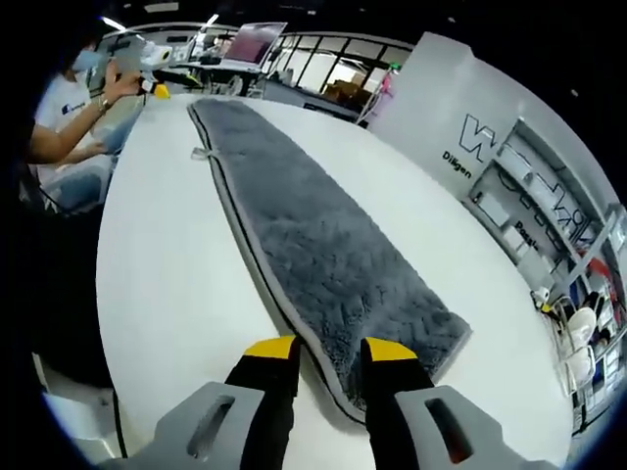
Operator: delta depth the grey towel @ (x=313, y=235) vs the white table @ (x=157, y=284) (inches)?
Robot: 3.6 inches
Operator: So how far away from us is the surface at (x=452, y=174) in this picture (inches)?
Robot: 85.7 inches
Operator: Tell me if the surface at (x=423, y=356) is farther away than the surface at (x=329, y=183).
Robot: No
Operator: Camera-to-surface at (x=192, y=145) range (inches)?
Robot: 9.7 inches
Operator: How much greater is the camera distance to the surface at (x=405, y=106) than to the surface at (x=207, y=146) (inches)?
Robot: 76.6 inches
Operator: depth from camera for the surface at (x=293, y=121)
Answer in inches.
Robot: 21.8 inches
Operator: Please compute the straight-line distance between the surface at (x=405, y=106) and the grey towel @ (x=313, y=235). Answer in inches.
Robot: 115.5 inches
